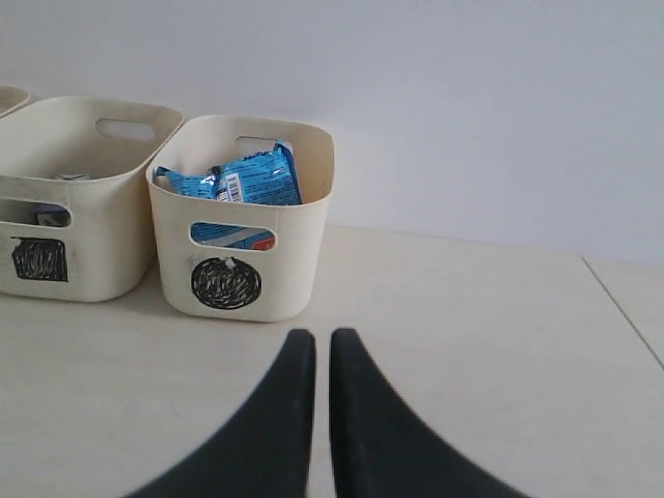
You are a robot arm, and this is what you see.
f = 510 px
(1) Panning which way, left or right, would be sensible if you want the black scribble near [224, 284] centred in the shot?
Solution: left
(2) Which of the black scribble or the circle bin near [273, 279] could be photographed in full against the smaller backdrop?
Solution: the black scribble
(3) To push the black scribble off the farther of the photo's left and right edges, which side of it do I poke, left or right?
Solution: left
